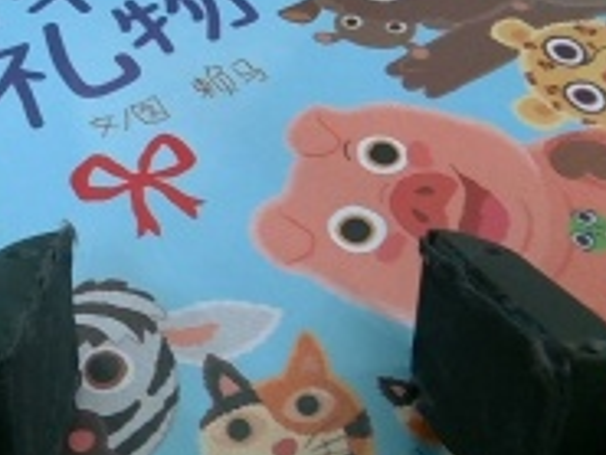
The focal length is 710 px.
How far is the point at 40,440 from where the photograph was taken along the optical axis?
0.073 meters

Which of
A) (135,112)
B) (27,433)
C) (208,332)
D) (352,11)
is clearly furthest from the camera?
(352,11)

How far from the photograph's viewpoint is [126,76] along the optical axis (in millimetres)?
144

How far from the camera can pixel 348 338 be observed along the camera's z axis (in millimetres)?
115

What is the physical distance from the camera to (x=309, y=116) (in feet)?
0.466

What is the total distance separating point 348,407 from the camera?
10.8 cm

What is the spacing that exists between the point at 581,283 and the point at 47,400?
9.0cm

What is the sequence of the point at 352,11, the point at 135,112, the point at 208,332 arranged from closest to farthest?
the point at 208,332 → the point at 135,112 → the point at 352,11

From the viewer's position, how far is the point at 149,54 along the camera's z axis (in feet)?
0.487

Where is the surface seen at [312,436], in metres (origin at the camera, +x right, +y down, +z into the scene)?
(0.001, 0.031, 0.105)

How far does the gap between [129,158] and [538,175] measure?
0.075m

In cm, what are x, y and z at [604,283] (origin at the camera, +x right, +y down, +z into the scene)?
(4.9, 0.9, 12.6)

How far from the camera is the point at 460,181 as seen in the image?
0.447 feet

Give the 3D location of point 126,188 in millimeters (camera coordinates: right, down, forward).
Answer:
(-33, -7, 127)

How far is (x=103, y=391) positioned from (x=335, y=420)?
0.035 meters

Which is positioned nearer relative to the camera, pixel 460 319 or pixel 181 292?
pixel 460 319

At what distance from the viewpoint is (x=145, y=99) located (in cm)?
14.1

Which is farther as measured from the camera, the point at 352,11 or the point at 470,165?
the point at 352,11

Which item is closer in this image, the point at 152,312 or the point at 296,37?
the point at 152,312

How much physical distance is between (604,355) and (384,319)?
51mm

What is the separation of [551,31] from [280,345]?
0.097 metres

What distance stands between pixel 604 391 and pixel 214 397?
0.056 m

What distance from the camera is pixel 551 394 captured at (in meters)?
0.069
